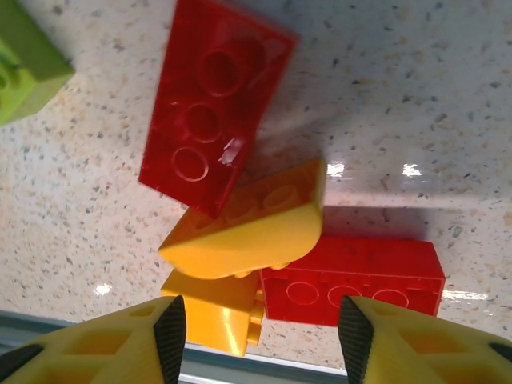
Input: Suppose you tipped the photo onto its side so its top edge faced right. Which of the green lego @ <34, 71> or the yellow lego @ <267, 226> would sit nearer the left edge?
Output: the yellow lego
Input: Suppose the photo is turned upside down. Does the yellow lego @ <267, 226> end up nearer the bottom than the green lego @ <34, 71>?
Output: no
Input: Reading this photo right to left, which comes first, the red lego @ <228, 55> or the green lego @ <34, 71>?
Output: the red lego
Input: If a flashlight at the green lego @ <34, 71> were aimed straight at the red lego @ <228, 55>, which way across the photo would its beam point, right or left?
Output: right
